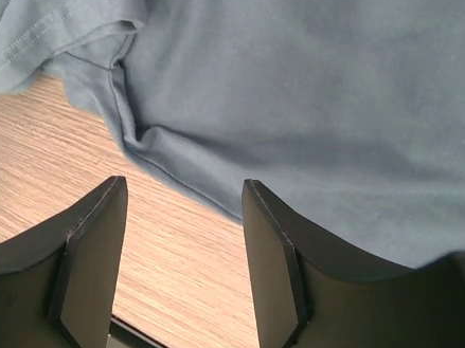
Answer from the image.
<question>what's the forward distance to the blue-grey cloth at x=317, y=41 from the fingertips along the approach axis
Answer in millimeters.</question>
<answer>Roughly 79 mm.</answer>
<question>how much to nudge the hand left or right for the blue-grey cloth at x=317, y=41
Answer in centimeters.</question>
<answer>Right by 6.3 cm.</answer>
